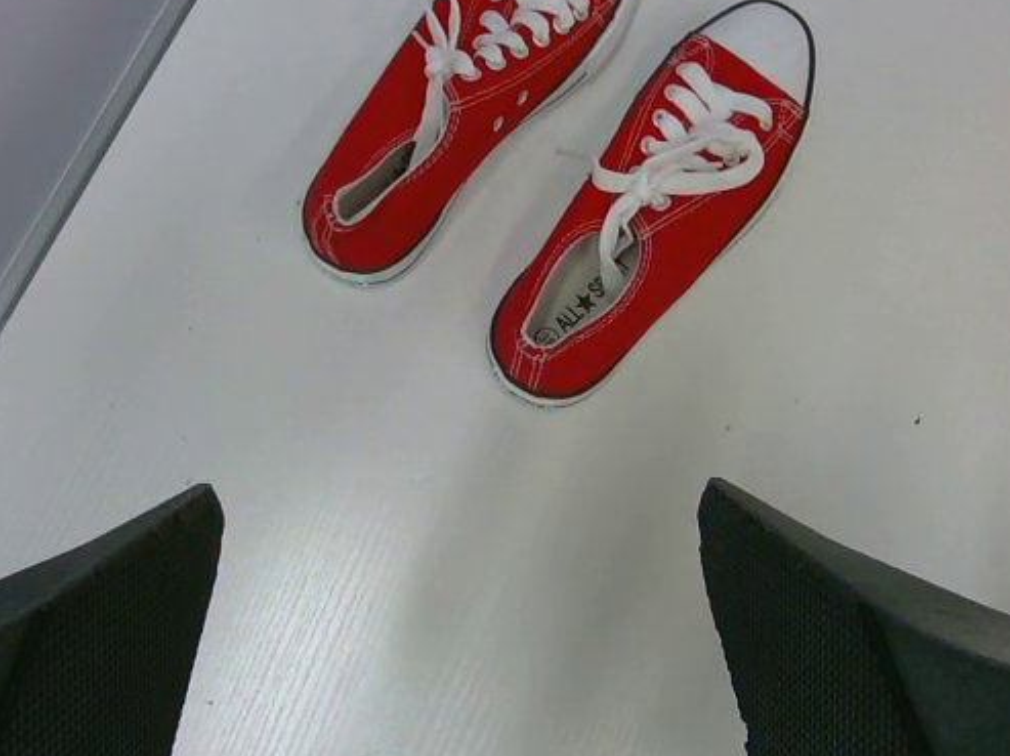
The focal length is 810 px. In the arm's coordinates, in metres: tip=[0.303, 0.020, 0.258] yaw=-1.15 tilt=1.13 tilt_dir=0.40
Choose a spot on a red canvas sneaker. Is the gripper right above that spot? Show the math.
Red canvas sneaker: pixel (529, 17)
Where the gripper would land: (435, 563)
Offset right in the picture ≈ 0.044 m
Offset up in the picture ≈ 0.255 m
Picture right, in the arm's axes = (cos(yaw), sin(yaw)) = (cos(-1.15), sin(-1.15)) = (0.408, -0.913)
Picture up, in the arm's axes = (-sin(yaw), cos(yaw)) = (0.913, 0.408)
Move = offset right × picture right + offset up × picture up = 0.044 × (0.408, -0.913) + 0.255 × (0.913, 0.408) = (0.251, 0.064) m
Goal = tip + move = (0.303, 0.020) + (0.251, 0.064) = (0.554, 0.084) m
Length of the move = √(0.251² + 0.064²) = 0.259 m
Lined up (within 0.02 m)? 0.259 ≥ 0.02, so no
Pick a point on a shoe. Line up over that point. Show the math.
Shoe: pixel (689, 171)
Where the gripper would land: (435, 563)
Offset right in the picture ≈ 0.117 m
Offset up in the picture ≈ 0.176 m
Picture right, in the arm's axes = (cos(yaw), sin(yaw)) = (cos(-1.15), sin(-1.15)) = (0.408, -0.913)
Picture up, in the arm's axes = (-sin(yaw), cos(yaw)) = (0.913, 0.408)
Move = offset right × picture right + offset up × picture up = 0.117 × (0.408, -0.913) + 0.176 × (0.913, 0.408) = (0.208, -0.035) m
Goal = tip + move = (0.303, 0.020) + (0.208, -0.035) = (0.511, -0.015) m
Length of the move = √(0.208² + (-0.035)²) = 0.211 m
Already lined up (within 0.02 m)? 0.211 ≥ 0.02, so no
